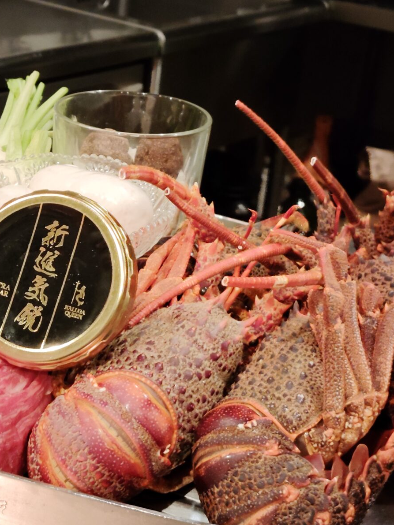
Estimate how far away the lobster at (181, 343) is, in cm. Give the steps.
Edge pixels: (193, 185), (85, 492)
Real size ≈ 18.4 cm
Apparent size = sqrt((193 - 85)^2 + (492 - 185)^2) = 325 px
Focal length ≈ 910 px
Distance = focal length * real size / apparent size = 910 * 18.4 / 325 = 51.5 cm
